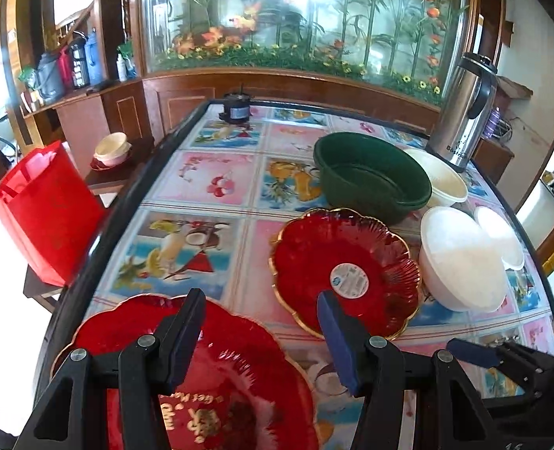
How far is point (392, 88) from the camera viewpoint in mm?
1095

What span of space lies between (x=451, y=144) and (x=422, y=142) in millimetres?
119

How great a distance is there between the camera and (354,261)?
0.859 ft

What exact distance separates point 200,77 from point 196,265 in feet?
3.81

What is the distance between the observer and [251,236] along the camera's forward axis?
275 mm

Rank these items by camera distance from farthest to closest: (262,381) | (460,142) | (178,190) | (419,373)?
(460,142), (178,190), (262,381), (419,373)

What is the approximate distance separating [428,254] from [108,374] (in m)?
0.27

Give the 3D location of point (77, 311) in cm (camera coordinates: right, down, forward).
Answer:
(-20.5, 8.7, 17.6)

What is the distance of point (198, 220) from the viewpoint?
0.28 metres

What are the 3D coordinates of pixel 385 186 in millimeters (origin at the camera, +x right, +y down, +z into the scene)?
(177, -64, 367)

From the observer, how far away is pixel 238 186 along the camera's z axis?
0.33 metres

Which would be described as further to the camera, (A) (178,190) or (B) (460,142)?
(B) (460,142)

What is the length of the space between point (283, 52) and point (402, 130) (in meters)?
0.81

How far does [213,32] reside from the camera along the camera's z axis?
89.2 centimetres

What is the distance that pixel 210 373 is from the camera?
0.16 meters

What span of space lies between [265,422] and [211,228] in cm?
21.2

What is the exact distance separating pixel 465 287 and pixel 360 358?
293 mm

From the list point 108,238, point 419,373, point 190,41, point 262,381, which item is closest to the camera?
point 419,373

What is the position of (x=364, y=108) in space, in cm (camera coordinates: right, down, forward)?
(47.4, -62.8, 113.9)

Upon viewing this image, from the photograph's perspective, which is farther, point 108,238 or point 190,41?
point 190,41

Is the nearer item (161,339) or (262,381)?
(161,339)

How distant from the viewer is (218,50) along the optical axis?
0.97m

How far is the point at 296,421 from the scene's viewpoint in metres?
0.12
